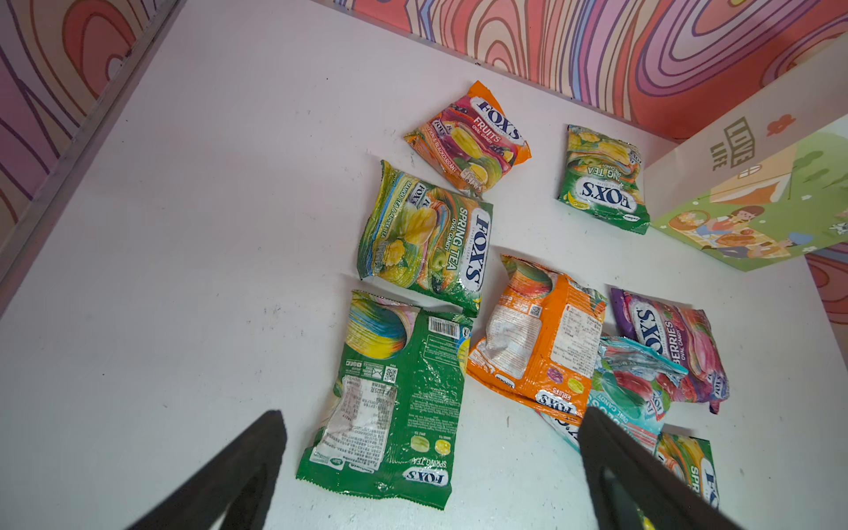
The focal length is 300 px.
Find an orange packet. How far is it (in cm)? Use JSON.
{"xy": [534, 357], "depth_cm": 30.6}
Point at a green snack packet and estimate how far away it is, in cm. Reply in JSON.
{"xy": [605, 162], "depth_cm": 44.0}
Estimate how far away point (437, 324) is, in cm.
30.9
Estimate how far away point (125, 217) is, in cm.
27.8
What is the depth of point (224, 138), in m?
0.328
